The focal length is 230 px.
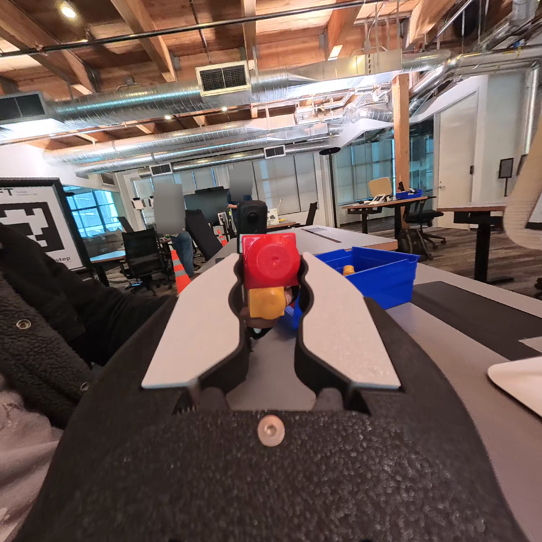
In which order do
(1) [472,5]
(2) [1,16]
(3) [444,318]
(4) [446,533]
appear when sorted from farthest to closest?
(1) [472,5] → (2) [1,16] → (3) [444,318] → (4) [446,533]

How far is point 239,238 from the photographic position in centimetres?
34.4

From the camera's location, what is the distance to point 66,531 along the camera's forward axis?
0.04 m

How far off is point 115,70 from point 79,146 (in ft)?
7.66

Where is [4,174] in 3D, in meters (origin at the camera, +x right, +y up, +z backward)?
(-4.408, 1.592, -3.756)

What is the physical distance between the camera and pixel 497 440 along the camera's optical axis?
0.21 metres

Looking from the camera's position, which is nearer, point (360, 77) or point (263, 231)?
point (263, 231)

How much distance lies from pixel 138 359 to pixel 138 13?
12.718ft

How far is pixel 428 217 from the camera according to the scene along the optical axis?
3570 mm

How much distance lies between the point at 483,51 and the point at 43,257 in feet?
17.07

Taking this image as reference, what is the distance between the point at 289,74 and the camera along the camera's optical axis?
3.19 meters

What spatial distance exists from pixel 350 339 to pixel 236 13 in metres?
4.35

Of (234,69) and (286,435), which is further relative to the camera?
(234,69)

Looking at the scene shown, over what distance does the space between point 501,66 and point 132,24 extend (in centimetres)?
494.8

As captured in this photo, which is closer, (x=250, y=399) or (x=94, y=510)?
(x=94, y=510)

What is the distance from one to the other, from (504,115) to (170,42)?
212.40 inches

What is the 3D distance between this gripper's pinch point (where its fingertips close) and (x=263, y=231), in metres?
0.21

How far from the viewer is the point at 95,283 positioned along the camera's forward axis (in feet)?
1.39

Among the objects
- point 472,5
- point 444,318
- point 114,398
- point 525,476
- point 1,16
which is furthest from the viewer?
point 472,5

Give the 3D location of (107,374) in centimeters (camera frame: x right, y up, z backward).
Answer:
(-4.6, -2.9, -6.5)

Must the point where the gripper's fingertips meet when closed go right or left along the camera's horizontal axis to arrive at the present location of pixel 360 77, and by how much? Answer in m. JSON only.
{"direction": "right", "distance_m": 1.307}

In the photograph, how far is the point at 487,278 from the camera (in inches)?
87.80

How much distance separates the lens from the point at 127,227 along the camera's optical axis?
12.666 ft

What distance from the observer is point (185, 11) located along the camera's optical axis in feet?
9.13

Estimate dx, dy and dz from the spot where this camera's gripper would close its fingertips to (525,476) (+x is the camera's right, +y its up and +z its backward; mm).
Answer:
(205, -174, -39)

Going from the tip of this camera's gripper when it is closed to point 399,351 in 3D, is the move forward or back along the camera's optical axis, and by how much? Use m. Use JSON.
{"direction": "back", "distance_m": 0.073}

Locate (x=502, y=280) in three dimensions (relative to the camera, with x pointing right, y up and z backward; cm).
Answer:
(213.7, -9.0, -209.6)
